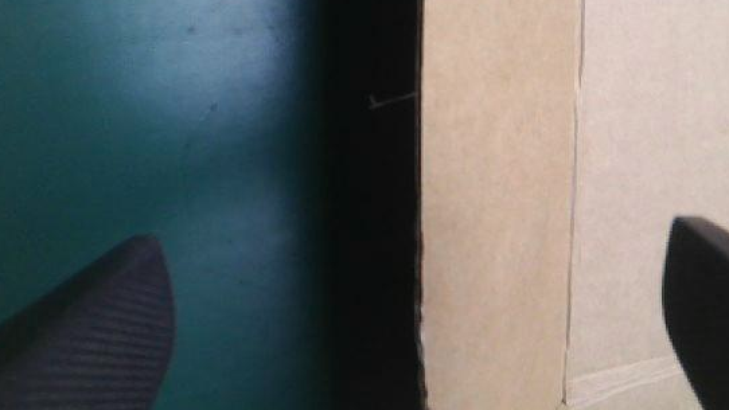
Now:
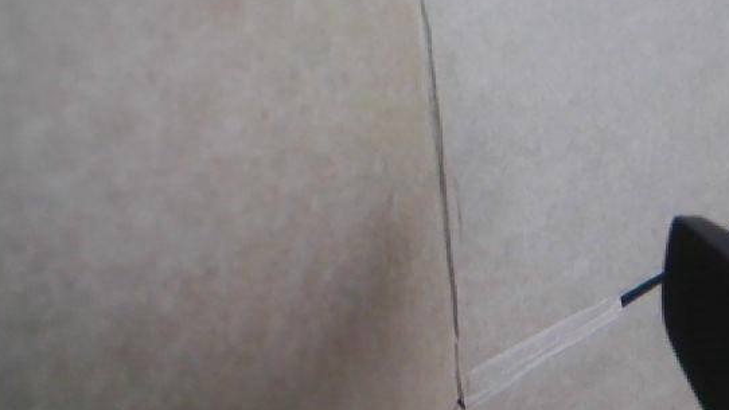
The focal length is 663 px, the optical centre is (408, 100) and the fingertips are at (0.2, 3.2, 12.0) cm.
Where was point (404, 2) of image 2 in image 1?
[566, 101]
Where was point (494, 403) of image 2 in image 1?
out of view
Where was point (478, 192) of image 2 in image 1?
[593, 242]
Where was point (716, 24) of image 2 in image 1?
out of view
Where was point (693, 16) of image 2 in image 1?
out of view
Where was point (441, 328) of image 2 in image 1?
[560, 333]
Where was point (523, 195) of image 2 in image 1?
[623, 252]
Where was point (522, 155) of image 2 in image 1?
[626, 220]
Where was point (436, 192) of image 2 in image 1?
[568, 231]
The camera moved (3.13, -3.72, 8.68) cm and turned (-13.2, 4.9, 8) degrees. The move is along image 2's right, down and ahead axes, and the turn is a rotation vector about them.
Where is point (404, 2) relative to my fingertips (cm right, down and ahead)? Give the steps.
Same point in image 1: (566, 101)
Lens distortion: small
With the camera's turn undone = (566, 101) rotated by (13.2, -4.9, -8) degrees = (499, -71)
Disparity in x = 499 − 404 = 95 px
Pixels from centre = 499 − 408 = 91 px
Depth = (focal length × move right − pixels from centre × move ahead) ÷ disparity = (663 × 3.13 − 91 × 8.68) ÷ 95 = (2075.19 − 789.88) ÷ 95 = 1285.31 ÷ 95 = 13.5 cm
Right of the camera = (x − centre x) × depth ÷ focal length = (404 − 408) × 13.5 ÷ 663 = -0.1 cm
Down from the camera = (y − centre y) × depth ÷ focal length = (2 − 100) × 13.5 ÷ 663 = -2.0 cm
From the fingertips = (right, down, depth) − fingertips = (-0.1, -2.0, 13.5) − (0.2, 3.2, 12.0) = (-0.3, -5.2, 1.5) cm
Between the fingers? no
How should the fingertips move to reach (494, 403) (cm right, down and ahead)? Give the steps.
Same point in image 1: out of view, so can't triangulate
Depth ≈ 18.5 cm
Right of the camera = (x − centre x) × depth ÷ focal length = (494 − 408) × 18.5 ÷ 663 = 2.4 cm
Down from the camera = (y − centre y) × depth ÷ focal length = (403 − 100) × 18.5 ÷ 663 = 8.5 cm
From the fingertips = (right, down, depth) − fingertips = (2.4, 8.5, 18.5) − (0.2, 3.2, 12.0) = (2.2, 5.3, 6.5) cm
Between the fingers? no
